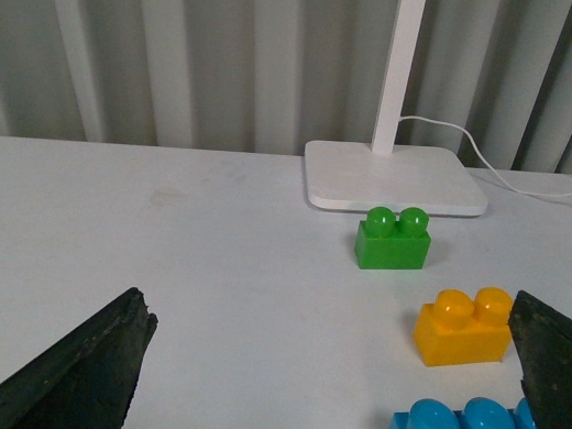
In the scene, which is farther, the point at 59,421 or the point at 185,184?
the point at 185,184

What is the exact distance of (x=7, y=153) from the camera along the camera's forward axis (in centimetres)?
60.0

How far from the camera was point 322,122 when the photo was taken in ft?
2.251

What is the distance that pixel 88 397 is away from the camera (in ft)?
0.244

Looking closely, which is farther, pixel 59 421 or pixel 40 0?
pixel 40 0

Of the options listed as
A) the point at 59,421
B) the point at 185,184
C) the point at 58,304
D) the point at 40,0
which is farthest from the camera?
the point at 40,0

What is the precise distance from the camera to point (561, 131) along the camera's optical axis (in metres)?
0.621

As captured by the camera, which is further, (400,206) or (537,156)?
(537,156)

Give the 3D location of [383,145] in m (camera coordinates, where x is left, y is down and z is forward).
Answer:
(-0.134, -0.094, 0.607)

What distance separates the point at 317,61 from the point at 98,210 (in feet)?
1.190

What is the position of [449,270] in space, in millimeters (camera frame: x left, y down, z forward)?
(-163, 56, 437)

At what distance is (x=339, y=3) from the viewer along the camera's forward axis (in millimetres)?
601

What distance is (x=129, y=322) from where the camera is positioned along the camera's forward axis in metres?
0.087

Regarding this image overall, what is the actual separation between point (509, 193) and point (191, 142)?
0.466 m

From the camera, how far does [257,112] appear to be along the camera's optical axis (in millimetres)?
668

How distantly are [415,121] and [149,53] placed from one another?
40.2 centimetres

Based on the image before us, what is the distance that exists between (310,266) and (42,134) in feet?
1.800

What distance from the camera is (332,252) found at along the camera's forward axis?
451 mm

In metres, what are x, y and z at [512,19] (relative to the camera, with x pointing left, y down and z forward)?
(-0.302, -0.261, 0.588)

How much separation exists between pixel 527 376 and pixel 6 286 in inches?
16.68

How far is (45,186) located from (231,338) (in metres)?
0.340

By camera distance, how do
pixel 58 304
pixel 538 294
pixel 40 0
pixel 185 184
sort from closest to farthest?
pixel 58 304, pixel 538 294, pixel 185 184, pixel 40 0

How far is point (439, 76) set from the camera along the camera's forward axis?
24.48 inches
